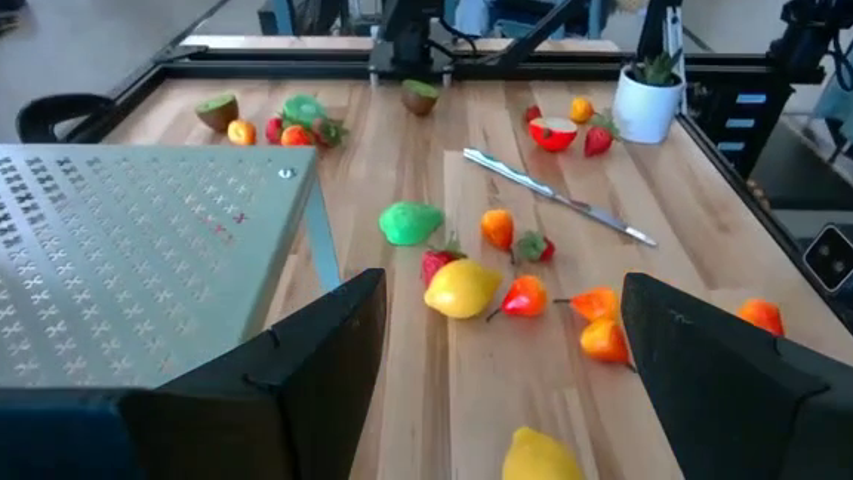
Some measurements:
Q1. Suppose a radar at the camera lens pinged once. Would the echo off the kiwi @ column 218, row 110 arrive before the echo off the yellow lemon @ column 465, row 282?
A1. No

Q2. If you covered the left half of this photo with your hand, would most of the kiwi still be visible?
A2. No

Q3. Which statement about distance from the camera is false: the kiwi is nearer or the yellow lemon is nearer?
A3. The kiwi is nearer

Q4. Would nudging the camera rightward bring the kiwi closer to the middle of the view?
A4. No

